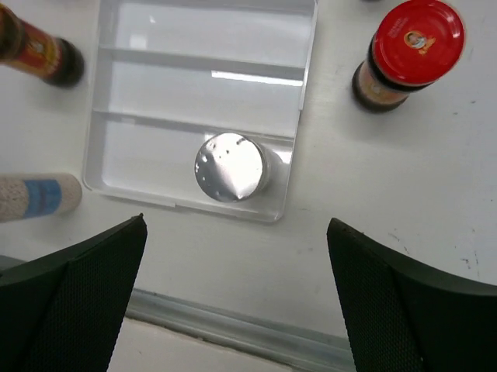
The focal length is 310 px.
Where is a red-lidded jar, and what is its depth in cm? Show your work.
Position in the image: (408, 50)
Edges: (378, 28), (432, 82)
Size in the image = sqrt((432 - 378)^2 + (82 - 28)^2) = 76 px
Real size: about 6.1 cm
Depth = focal length * real size / size in the image = 310 * 6.1 / 76 = 24.9 cm
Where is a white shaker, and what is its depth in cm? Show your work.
Position in the image: (231, 167)
Edges: (195, 168), (268, 168)
Size in the image = 268 - 195 = 73 px
Real size: about 6.0 cm
Depth = focal length * real size / size in the image = 310 * 6.0 / 73 = 25.5 cm
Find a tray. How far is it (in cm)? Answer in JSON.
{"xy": [210, 78], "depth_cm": 39.5}
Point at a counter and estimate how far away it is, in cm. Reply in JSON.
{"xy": [373, 201], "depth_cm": 37.4}
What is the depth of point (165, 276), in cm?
42.9
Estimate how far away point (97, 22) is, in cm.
37.6
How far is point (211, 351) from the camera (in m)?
0.417
